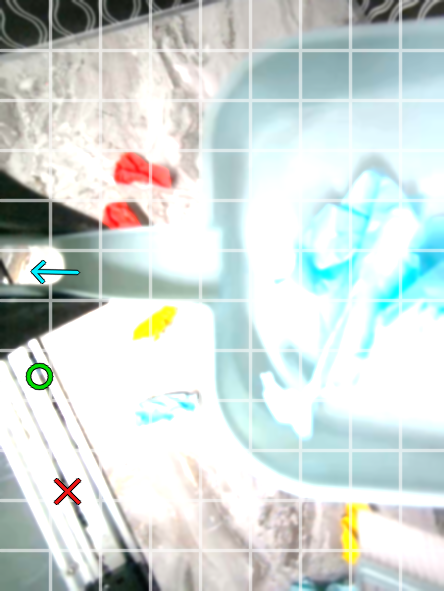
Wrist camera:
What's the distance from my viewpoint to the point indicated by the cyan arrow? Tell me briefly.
About 0.380m from the camera.
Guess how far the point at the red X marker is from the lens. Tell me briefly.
0.386m, roughly.
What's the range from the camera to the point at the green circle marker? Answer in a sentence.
The point at the green circle marker sits about 0.382m away.
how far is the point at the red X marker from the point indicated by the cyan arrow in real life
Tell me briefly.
Close to 0.312m.
